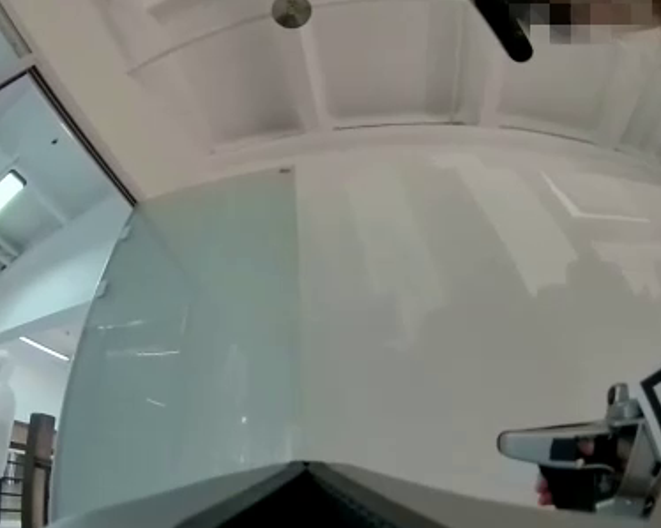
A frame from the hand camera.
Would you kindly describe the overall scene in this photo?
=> The view tilts up across a pale wall and a whitish ceiling with recessed panels, with a greenish glass panel standing on the left. Beyond the glass at the far left is a brighter area with lights and a dark post. Part of a metallic device shows at the lower right, and a dark peaked shape rises from the bottom edge.
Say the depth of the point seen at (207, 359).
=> 28.5 in
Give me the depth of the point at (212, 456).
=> 21.2 in
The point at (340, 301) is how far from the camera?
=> 40.2 in
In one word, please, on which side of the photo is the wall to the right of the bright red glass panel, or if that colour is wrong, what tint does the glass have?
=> Greenish
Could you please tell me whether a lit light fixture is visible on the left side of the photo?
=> Yes, one is visible.
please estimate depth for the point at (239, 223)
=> 43.0 in
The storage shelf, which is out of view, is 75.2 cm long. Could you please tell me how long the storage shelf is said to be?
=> The storage shelf is said to be 75.2 cm long.
